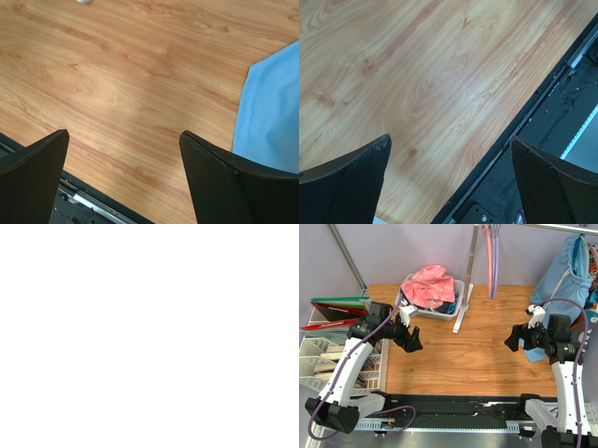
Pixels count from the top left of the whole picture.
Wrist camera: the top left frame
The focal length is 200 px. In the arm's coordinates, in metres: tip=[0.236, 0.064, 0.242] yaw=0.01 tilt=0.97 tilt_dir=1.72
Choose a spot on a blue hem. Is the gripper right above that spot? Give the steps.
Blue hem: pixel (286, 107)
Where the gripper would land: (149, 128)
Error right in the picture ≈ 0.223 m
Error up in the picture ≈ 0.033 m
Picture right, in the arm's axes = (cos(yaw), sin(yaw)) = (cos(0.01), sin(0.01)) = (1.000, 0.010)
Picture up, in the arm's axes = (-sin(yaw), cos(yaw)) = (-0.010, 1.000)
Move = error right * picture right + error up * picture up = 0.223 * (1.000, 0.010) + 0.033 * (-0.010, 1.000) = (0.223, 0.035) m
New position = tip + move = (0.236, 0.064) + (0.223, 0.035) = (0.459, 0.099) m
Length of the move = sqrt(0.223^2 + 0.035^2) = 0.226 m
Lined up (within 0.02 m)? 0.226 >= 0.02, so no
